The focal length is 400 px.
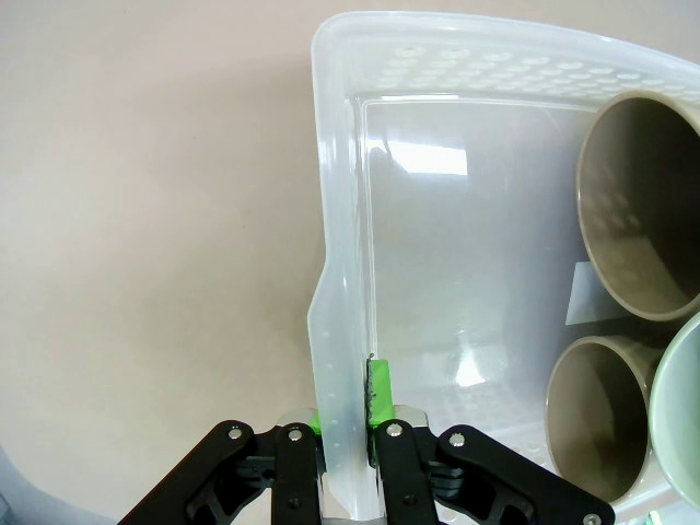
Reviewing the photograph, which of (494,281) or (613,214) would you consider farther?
(494,281)

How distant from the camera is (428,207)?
189 millimetres

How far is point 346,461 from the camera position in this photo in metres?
0.12

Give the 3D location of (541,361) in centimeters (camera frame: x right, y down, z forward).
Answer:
(11.6, 5.6, 21.5)

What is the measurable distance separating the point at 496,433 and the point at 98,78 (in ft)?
1.08

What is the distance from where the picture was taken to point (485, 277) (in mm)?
199

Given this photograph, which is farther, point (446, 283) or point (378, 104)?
point (446, 283)

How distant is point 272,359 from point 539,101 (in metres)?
0.20

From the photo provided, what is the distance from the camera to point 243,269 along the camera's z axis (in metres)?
0.21

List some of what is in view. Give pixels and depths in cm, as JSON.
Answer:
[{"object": "wall", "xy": [340, 219], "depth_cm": 10.0}]

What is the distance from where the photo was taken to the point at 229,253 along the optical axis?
20.6cm

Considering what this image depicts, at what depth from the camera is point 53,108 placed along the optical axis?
0.597ft

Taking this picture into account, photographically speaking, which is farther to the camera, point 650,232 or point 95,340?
point 95,340

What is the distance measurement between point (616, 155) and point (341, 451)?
6.34 inches

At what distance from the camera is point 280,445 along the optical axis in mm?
97

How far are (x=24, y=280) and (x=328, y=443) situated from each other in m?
0.27

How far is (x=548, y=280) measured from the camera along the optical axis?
0.20m

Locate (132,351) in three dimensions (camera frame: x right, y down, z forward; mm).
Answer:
(-145, 56, 234)
